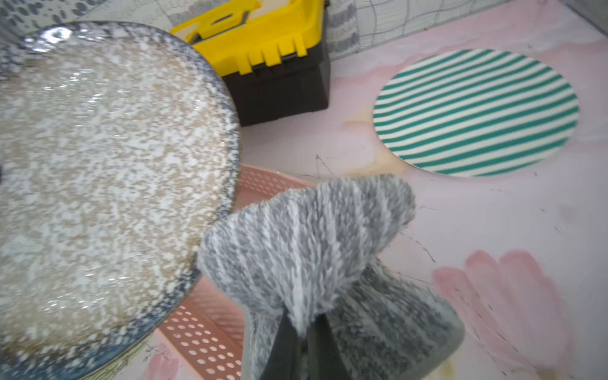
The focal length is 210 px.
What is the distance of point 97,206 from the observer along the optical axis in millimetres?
167

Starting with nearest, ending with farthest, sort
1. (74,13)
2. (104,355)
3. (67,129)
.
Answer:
(104,355)
(67,129)
(74,13)

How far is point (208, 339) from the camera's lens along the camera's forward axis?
0.257 m

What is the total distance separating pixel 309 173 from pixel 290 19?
21.7 centimetres

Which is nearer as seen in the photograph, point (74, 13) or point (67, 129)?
point (67, 129)

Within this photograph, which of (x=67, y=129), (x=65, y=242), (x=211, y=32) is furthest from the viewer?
(x=211, y=32)

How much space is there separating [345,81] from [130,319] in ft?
1.606

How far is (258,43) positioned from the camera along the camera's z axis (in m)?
0.334

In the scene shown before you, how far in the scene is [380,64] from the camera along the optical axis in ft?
1.491

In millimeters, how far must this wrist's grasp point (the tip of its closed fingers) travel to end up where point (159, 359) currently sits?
342

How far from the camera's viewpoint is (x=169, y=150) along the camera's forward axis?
0.585 feet

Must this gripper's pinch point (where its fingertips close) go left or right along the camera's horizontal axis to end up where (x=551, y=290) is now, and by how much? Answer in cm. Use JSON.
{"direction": "right", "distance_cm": 24.1}

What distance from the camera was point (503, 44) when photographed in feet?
1.212

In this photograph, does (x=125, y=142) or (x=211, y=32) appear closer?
(x=125, y=142)

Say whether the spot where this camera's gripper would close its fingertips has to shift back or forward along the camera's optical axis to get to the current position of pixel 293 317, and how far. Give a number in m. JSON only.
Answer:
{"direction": "back", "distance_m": 0.020}

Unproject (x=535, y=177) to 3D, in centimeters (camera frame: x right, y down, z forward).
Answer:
(28.3, -0.9, 25.6)

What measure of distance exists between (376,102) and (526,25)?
27.9cm

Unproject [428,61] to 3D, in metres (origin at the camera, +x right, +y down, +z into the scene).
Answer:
(0.246, -0.224, 0.411)

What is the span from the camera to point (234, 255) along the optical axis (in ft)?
0.289

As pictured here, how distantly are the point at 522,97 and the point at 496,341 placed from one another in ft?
1.026

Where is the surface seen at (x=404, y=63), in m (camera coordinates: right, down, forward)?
(0.209, -0.230, 0.430)

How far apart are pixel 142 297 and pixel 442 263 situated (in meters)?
0.292

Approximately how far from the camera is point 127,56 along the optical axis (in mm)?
199

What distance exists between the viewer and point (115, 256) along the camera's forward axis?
0.527ft

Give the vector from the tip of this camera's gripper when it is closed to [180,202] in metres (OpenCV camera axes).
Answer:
(-0.095, -0.038, 0.071)

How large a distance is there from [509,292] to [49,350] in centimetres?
38.4

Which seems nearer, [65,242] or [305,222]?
[305,222]
